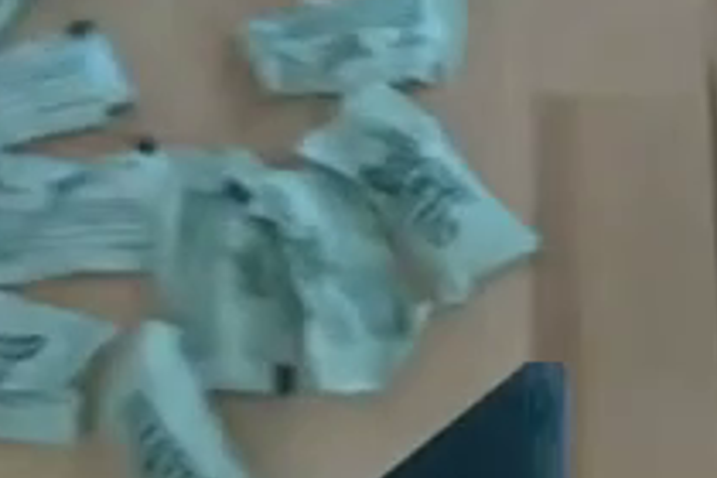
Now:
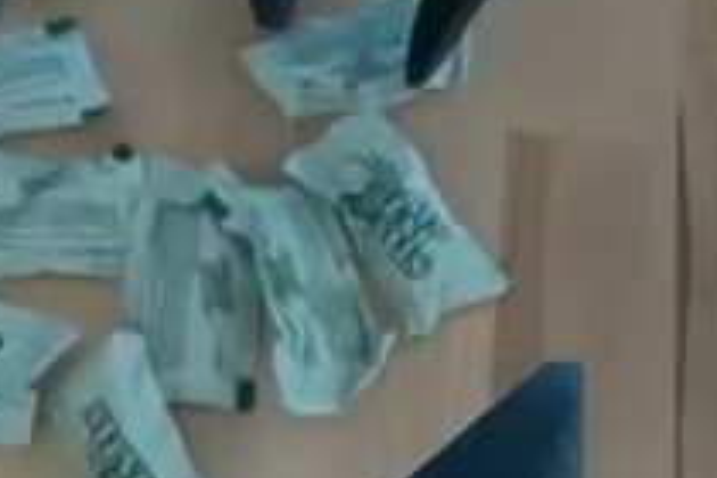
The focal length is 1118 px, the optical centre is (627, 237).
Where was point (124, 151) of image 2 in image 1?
[148, 145]
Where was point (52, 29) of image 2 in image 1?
[72, 32]
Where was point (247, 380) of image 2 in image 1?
[285, 363]
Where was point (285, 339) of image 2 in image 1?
[317, 319]
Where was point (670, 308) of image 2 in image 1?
[712, 260]
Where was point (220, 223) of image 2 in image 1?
[245, 209]
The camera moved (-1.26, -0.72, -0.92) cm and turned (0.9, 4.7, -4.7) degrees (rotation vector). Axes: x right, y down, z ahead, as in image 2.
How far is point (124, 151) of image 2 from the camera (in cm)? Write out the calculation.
Match in image 1: (148, 145)
Lens distortion: small
With the camera's turn undone = (148, 145) rotated by (-0.9, -4.7, 4.7) degrees = (45, 115)
Parallax in x = 45 - 124 = -79 px
Pixels from centre = 45 - 627 = -582 px
Depth = (focal length × move right - pixels from centre × move ahead) / parallax = (1118 × (-1.26) - (-582) × (-0.92)) / (-79) = (-1408.68 - 535.44) / (-79) = -1944.12 / (-79) = 24.6 cm
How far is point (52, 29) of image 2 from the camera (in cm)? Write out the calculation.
Match in image 1: (72, 32)
Lens distortion: small
With the camera's turn undone = (72, 32) rotated by (-0.9, -4.7, 4.7) degrees = (-26, -9)
Parallax in x = -26 - 52 = -78 px
Pixels from centre = -26 - 627 = -653 px
Depth = (focal length × move right - pixels from centre × move ahead) / parallax = (1118 × (-1.26) - (-653) × (-0.92)) / (-78) = (-1408.68 - 600.76) / (-78) = -2009.44 / (-78) = 25.8 cm
